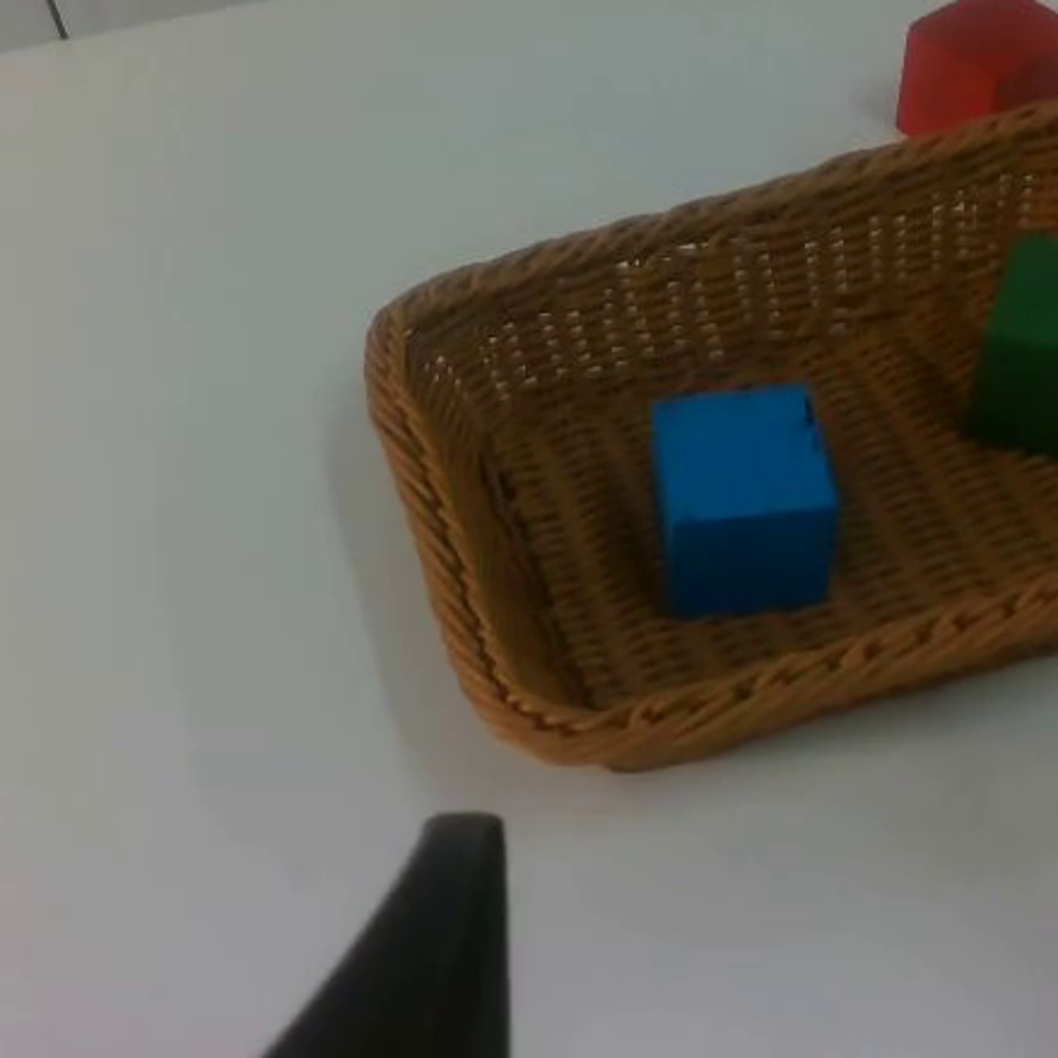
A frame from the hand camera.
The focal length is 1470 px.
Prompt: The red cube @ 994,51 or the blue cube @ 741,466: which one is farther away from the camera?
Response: the red cube

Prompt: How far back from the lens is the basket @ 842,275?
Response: approximately 20.7 inches

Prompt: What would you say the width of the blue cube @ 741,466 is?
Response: approximately 2.0 inches

